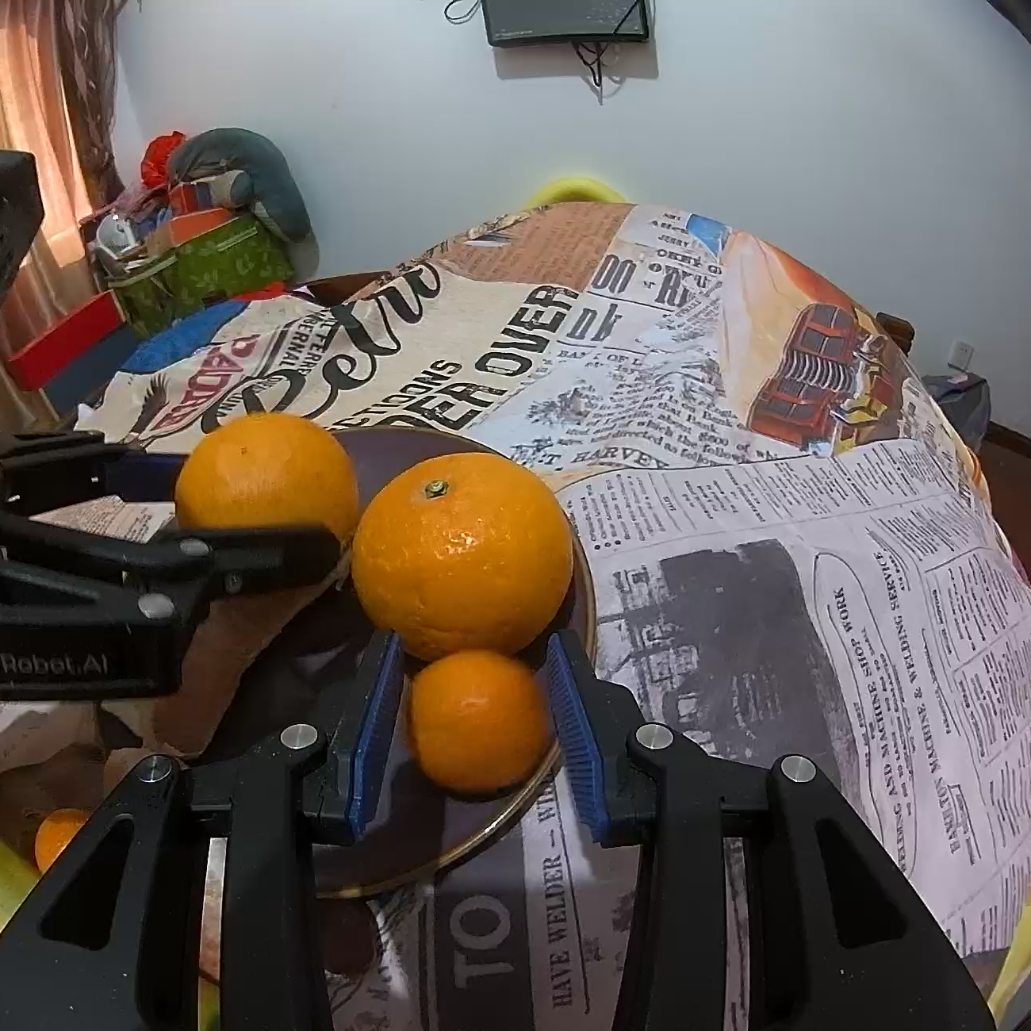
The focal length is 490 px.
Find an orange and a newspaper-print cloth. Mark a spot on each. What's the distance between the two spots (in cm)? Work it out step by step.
Orange: at (465, 546), depth ~ 12.4 cm
Newspaper-print cloth: at (808, 581), depth ~ 15.2 cm
Difference across the image ~ 12.9 cm
Depth difference = 15.2 - 12.4 = 2.8 cm
Distance = sqrt(difference across the image**2 + depth difference**2) = sqrt(12.9**2 + 2.8**2) = 13.2 cm
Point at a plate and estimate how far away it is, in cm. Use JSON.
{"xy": [420, 828], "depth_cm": 11.3}
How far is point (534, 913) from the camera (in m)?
0.10
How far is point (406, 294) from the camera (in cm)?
39.7
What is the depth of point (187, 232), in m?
1.10
